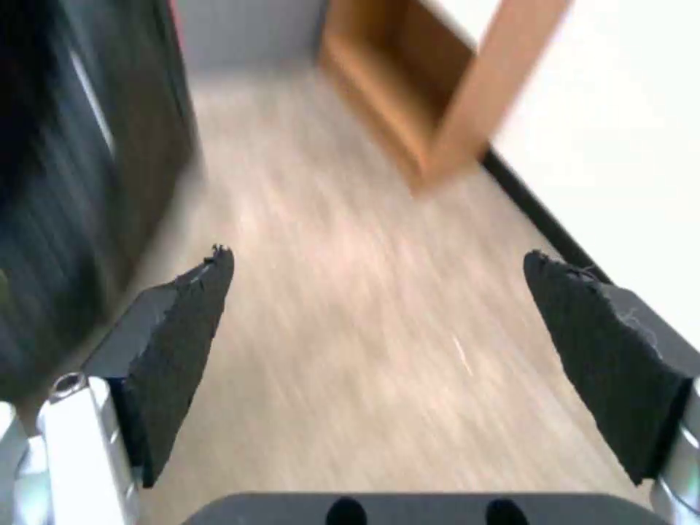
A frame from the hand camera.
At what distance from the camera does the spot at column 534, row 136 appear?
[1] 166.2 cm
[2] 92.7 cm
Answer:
2
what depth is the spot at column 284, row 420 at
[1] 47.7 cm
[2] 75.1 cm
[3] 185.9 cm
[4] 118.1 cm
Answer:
1
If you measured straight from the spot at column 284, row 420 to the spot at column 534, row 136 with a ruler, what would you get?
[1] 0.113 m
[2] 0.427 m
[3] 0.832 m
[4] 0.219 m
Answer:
3
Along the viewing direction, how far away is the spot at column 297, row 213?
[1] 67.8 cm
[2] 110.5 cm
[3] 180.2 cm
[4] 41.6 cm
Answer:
1
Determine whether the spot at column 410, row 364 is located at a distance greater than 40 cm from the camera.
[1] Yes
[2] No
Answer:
1
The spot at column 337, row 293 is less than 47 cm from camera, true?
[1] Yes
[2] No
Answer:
2
